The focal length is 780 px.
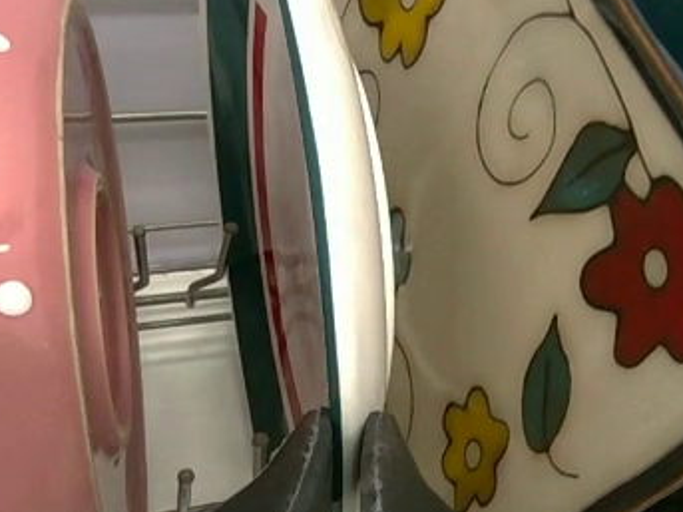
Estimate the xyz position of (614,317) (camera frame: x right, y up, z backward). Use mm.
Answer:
(59, -13, -165)

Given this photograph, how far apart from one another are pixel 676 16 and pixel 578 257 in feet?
0.268

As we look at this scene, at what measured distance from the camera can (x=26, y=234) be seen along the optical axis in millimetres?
144

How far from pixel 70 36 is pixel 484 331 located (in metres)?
0.125

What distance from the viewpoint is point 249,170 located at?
0.784 feet

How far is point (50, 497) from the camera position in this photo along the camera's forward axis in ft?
0.475

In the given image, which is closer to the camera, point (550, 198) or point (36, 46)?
point (36, 46)

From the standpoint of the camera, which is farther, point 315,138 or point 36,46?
point 36,46

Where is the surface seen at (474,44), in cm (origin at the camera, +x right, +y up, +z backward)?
(3.7, 5.7, -21.9)

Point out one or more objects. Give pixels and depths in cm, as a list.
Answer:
- cream floral square plate (584, 236): 17.6 cm
- teal-rimmed white plate (313, 158): 14.2 cm
- pink scalloped plate (6, 273): 14.0 cm

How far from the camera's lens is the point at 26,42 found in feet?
0.541

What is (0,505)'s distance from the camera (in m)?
0.140

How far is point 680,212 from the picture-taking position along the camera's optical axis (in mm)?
147

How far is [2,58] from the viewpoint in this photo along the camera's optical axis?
158mm

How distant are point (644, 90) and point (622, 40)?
0.013 metres

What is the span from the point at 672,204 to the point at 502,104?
0.218ft

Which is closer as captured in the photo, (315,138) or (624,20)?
(315,138)

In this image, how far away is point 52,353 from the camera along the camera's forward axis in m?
0.144
